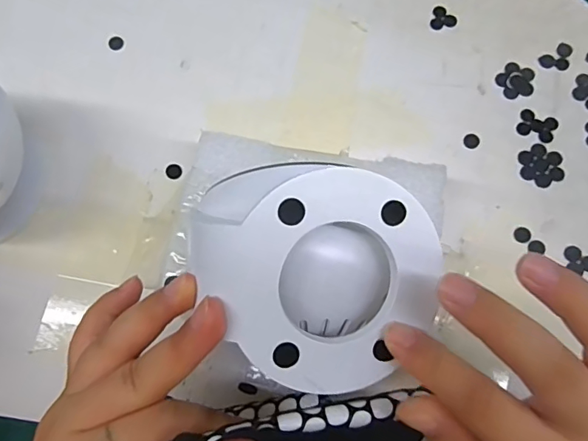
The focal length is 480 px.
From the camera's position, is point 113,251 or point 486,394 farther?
point 113,251

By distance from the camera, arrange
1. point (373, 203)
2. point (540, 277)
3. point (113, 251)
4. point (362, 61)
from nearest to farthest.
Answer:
point (540, 277), point (373, 203), point (113, 251), point (362, 61)

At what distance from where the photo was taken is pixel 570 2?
347mm

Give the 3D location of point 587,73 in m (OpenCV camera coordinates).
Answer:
(0.203, -0.102, 0.335)

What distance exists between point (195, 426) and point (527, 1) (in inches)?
13.97

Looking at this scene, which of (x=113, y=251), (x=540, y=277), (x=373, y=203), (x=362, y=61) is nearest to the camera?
(x=540, y=277)

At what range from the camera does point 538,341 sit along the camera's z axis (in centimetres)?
15.4

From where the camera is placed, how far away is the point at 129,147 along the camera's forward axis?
0.32 m

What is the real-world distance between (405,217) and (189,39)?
0.23 m

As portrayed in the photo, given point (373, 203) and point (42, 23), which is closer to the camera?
point (373, 203)

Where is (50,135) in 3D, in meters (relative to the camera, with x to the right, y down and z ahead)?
(-0.161, -0.056, 0.320)

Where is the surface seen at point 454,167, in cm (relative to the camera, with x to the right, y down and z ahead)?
(10.5, -3.5, 31.7)

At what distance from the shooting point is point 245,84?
0.33m

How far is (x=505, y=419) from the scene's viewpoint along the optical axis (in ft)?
0.53

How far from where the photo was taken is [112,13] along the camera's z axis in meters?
0.35

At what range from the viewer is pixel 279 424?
0.18 m

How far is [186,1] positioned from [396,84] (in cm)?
16.2

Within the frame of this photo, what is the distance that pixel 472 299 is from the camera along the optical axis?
161 mm

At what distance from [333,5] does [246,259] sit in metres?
0.24

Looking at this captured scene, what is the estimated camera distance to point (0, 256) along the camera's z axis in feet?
0.99

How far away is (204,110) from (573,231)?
25.2 cm

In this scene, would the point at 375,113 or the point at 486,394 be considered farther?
the point at 375,113

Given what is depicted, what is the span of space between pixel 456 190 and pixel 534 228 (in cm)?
5.4
